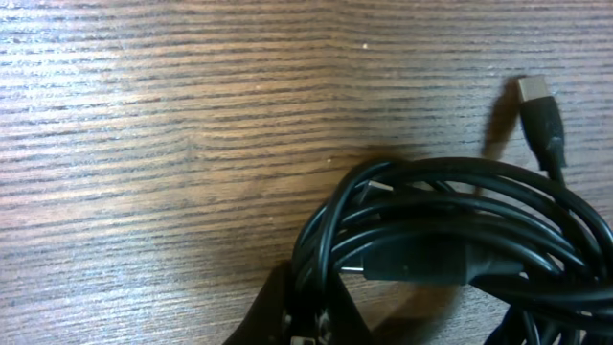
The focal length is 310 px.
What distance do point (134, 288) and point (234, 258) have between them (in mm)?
30

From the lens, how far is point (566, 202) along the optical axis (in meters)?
0.081

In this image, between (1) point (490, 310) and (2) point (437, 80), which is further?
(1) point (490, 310)

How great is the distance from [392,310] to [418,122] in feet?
0.215

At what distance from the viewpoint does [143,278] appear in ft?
0.297

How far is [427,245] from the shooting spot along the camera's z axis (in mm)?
85

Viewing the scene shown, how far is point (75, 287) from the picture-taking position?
0.088m

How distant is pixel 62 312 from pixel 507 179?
13.1 centimetres

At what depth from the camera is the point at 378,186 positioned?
8.7cm

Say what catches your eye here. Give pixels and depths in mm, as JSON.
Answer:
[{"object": "plug", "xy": [539, 103], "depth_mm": 91}]

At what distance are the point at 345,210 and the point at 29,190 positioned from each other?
8.2 centimetres

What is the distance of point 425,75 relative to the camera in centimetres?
8.9

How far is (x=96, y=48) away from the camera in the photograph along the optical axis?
0.074 metres

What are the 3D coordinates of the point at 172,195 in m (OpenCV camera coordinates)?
(-0.037, 0.006, 0.086)

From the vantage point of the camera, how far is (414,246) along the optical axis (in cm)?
8.5

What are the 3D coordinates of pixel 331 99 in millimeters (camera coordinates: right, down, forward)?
(7, -21, 86)
